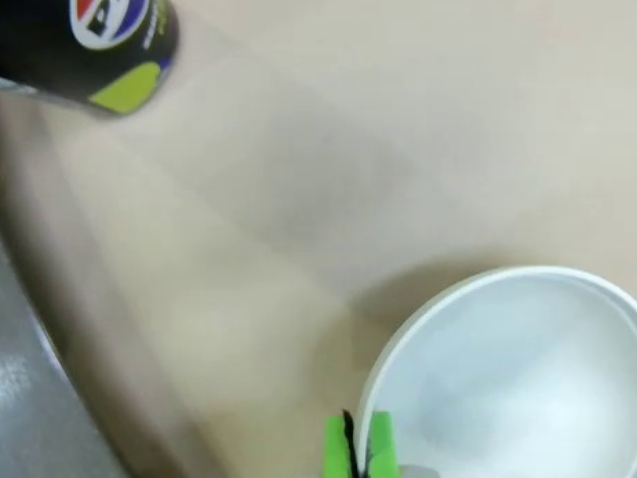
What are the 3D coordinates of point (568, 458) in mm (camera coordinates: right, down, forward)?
(93, 81, 157)

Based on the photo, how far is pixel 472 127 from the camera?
167mm

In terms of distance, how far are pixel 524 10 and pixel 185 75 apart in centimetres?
12.4

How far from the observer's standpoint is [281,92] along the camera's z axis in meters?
0.16

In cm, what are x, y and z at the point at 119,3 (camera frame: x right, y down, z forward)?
(-4.6, -5.5, 10.1)

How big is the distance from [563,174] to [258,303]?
123 mm

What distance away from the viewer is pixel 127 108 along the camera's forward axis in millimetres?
146

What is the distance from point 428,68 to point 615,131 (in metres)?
0.08

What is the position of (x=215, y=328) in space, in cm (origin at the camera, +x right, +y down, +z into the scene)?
(-3.5, 3.0, 16.6)

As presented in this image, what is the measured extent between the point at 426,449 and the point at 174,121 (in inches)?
5.43

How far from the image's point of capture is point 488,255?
0.17 m

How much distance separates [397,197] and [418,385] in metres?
0.06

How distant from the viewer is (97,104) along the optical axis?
0.13 metres

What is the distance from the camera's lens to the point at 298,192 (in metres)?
0.16

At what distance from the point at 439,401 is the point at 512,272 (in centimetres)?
5.0

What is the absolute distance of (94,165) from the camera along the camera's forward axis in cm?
15.3

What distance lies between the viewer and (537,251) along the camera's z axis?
0.580 feet

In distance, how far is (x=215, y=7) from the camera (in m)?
0.15
